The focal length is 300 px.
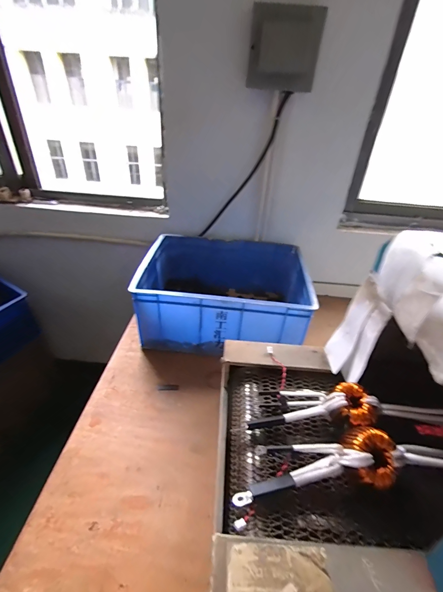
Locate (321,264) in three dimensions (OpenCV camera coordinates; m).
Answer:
(0.407, -0.130, 1.211)

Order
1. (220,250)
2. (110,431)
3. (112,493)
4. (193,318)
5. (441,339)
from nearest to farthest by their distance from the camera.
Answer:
1. (441,339)
2. (112,493)
3. (110,431)
4. (193,318)
5. (220,250)

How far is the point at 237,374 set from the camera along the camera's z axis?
2.237 feet

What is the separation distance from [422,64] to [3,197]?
1493 mm

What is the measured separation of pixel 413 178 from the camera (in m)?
1.101

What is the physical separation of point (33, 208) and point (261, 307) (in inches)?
37.91

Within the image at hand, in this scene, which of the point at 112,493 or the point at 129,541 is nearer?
the point at 129,541

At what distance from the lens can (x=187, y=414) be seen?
78.2 cm

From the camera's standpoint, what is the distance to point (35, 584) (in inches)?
19.86

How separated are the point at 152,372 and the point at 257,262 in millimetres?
577

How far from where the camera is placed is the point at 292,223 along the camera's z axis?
1146mm

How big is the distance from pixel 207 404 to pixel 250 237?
64.7 cm

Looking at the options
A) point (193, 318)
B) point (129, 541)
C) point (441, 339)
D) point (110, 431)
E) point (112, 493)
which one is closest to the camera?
point (441, 339)

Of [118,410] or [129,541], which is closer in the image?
[129,541]

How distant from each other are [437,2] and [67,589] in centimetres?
164.5

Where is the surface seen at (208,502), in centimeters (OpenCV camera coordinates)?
(-2.7, 42.5, 61.3)

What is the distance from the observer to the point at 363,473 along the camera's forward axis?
434 mm

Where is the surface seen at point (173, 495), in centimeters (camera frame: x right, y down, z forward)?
(-10.2, 42.1, 62.8)

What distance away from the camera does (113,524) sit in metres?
0.581

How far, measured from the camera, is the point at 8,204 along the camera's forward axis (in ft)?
3.669

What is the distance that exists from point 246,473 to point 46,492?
0.432 metres

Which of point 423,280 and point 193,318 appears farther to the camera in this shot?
point 193,318

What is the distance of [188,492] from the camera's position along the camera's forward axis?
2.068ft
